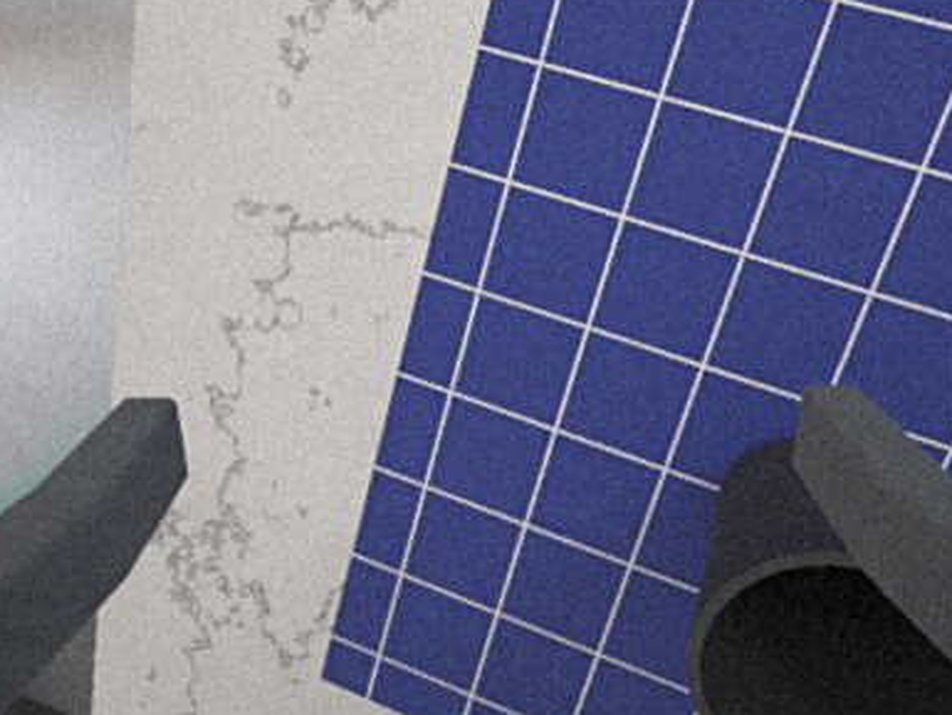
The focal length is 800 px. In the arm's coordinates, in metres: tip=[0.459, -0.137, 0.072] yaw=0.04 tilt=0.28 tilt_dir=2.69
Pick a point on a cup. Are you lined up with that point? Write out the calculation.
Cup: pixel (809, 627)
Going straight down, the gripper lands at: (585, 272)
Error right in the image ≈ 0.070 m
Error up in the image ≈ -0.097 m
Image right, in the arm's axes = (cos(yaw), sin(yaw)) = (cos(0.04), sin(0.04)) = (0.999, 0.040)
Image up, in the arm's axes = (-sin(yaw), cos(yaw)) = (-0.040, 0.999)
Move = error right * image right + error up * image up = 0.070 * (0.999, 0.040) + (-0.097) * (-0.040, 0.999) = (0.074, -0.094) m
Goal = tip + move = (0.459, -0.137) + (0.074, -0.094) = (0.533, -0.231) m
Length of the move = sqrt(0.074^2 + (-0.094)^2) = 0.120 m
Lined up (within 0.02 m)? 0.120 >= 0.02, so no
